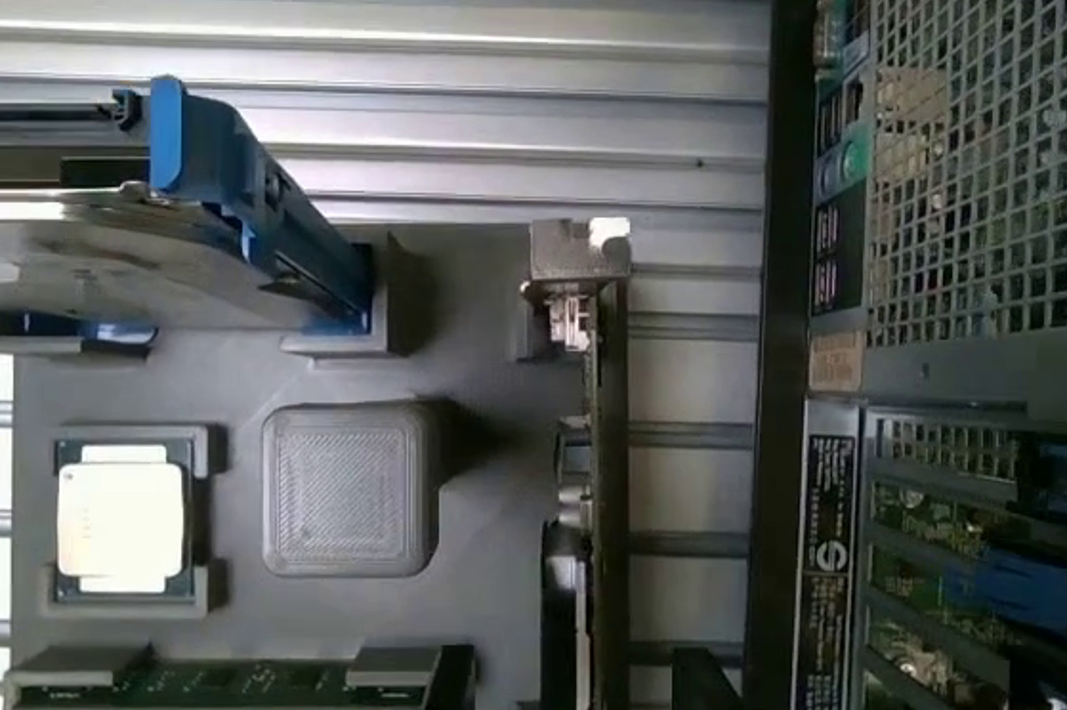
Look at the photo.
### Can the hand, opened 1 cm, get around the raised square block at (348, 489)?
Nope.

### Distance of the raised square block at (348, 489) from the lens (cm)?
12.3 cm, roughly.

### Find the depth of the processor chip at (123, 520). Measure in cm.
Estimated at 24.4 cm.

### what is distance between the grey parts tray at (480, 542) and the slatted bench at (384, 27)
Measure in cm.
roughly 18.8 cm

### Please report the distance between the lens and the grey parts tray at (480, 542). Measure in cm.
Somewhere near 26.1 cm.

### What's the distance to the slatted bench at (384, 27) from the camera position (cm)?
Roughly 27.1 cm.

